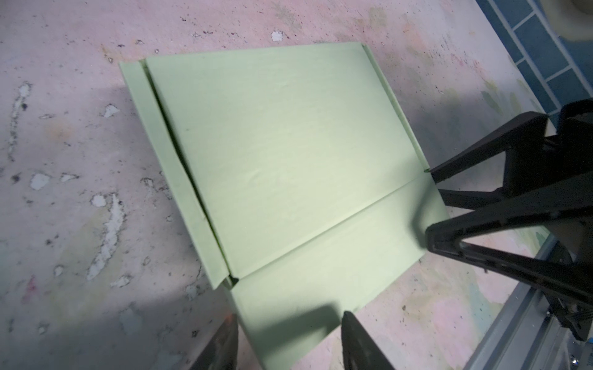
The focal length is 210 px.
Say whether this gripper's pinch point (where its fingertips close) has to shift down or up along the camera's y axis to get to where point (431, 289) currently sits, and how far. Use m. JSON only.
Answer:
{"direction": "down", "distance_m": 0.019}

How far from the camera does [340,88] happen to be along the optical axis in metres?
0.137

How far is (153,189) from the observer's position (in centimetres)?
12.1

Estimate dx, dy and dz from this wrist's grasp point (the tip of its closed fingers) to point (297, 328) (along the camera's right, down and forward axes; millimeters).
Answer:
(5, 0, -4)

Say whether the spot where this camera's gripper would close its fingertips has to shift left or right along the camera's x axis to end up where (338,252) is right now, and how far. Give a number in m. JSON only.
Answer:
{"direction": "right", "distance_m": 0.026}

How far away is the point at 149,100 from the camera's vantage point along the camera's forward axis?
92 mm

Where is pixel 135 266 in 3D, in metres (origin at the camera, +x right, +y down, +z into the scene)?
(-0.080, 0.031, 0.108)

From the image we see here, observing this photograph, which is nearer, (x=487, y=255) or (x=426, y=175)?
(x=487, y=255)

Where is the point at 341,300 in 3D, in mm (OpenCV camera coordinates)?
(26, 45, 101)

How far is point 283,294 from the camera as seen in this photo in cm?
9.1

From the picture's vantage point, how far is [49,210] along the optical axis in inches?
4.01

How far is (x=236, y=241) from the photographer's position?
8.9cm

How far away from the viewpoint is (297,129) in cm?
11.6

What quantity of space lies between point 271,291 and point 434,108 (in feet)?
0.973

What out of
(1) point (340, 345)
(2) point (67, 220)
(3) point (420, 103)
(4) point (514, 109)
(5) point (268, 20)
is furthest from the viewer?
(4) point (514, 109)

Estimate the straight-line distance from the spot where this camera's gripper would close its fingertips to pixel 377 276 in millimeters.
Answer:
54

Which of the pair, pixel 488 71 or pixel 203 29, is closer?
pixel 203 29

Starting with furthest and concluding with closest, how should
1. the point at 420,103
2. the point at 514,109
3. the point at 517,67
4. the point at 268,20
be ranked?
1. the point at 517,67
2. the point at 514,109
3. the point at 420,103
4. the point at 268,20

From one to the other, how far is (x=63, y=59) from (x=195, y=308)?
156 millimetres

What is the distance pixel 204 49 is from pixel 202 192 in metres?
0.130

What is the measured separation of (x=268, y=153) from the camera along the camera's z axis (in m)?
0.105

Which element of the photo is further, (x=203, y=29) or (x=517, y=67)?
(x=517, y=67)

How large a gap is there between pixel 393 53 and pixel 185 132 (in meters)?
0.285

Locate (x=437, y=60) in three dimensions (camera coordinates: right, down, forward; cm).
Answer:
(21.7, -19.2, 30.2)

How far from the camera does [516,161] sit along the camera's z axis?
0.137 meters

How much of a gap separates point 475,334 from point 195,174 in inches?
10.13

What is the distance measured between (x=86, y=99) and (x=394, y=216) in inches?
7.61
